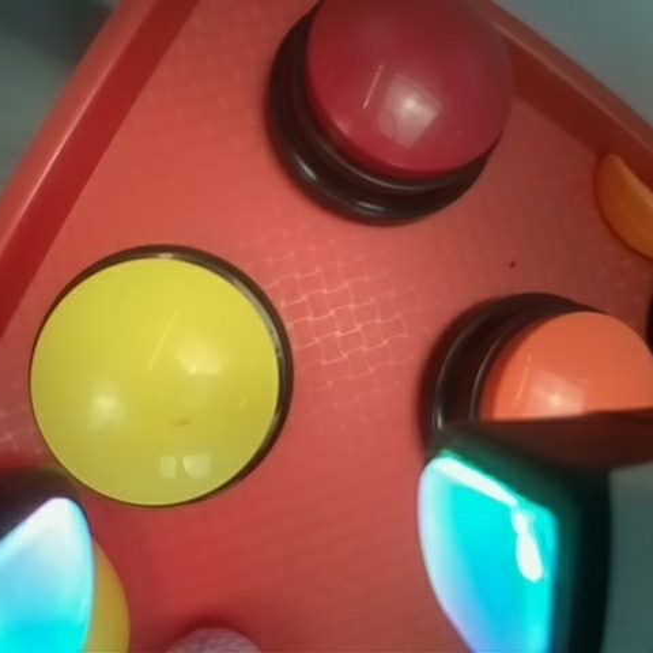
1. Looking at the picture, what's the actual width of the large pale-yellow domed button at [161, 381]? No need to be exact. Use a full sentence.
Width-wise, the large pale-yellow domed button at [161, 381] comes in at 76 millimetres.
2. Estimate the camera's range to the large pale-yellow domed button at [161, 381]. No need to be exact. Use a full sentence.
The camera sees the large pale-yellow domed button at [161, 381] at a depth of 124 millimetres.
